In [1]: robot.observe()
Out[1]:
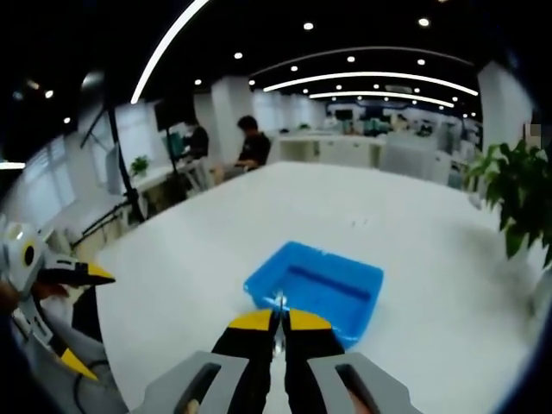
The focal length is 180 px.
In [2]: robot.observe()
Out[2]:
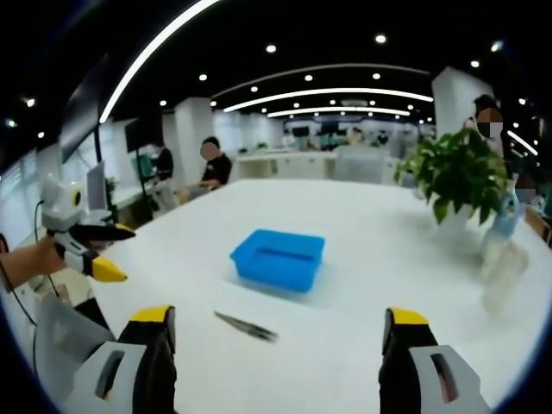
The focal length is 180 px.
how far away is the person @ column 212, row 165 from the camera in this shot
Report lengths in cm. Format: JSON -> {"estimate_cm": 209.4}
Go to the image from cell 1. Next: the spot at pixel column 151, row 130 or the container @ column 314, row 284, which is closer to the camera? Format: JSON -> {"estimate": "container @ column 314, row 284"}
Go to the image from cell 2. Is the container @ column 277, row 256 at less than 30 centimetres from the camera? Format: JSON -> {"estimate": false}
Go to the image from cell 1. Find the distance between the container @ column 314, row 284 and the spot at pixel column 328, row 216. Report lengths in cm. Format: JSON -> {"estimate_cm": 24.3}
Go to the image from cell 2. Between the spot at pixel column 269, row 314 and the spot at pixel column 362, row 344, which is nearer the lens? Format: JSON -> {"estimate": "spot at pixel column 362, row 344"}
